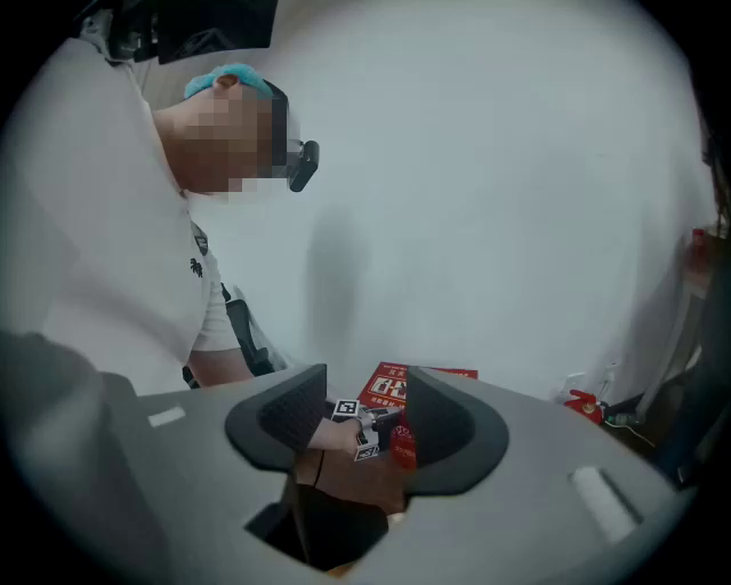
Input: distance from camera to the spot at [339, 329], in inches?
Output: 30.0in
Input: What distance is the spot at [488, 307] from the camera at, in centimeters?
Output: 50.1cm
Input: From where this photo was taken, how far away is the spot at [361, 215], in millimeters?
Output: 589mm
